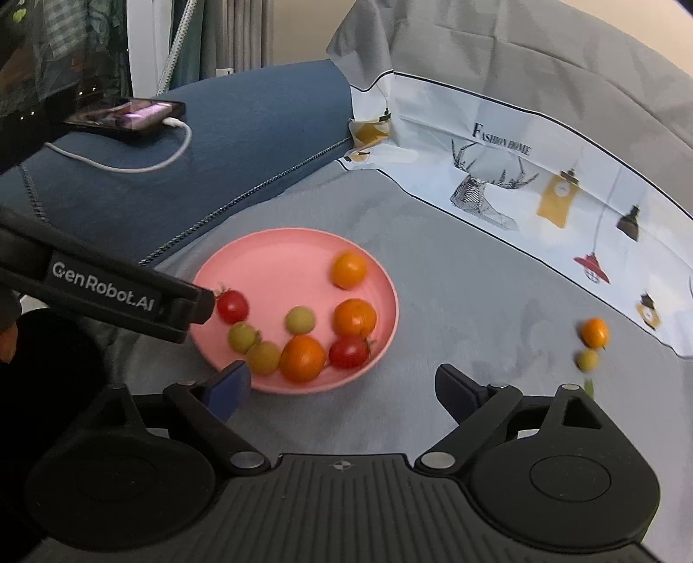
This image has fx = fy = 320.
> Quick one: pixel (154, 146) or pixel (111, 283), which is farther out from the camera?
pixel (154, 146)
> Quick one: pixel (329, 134) or pixel (156, 293), which is farther out from the camera?
pixel (329, 134)
> Quick one: pixel (566, 197) or pixel (396, 443), which is farther out from the camera?
pixel (566, 197)
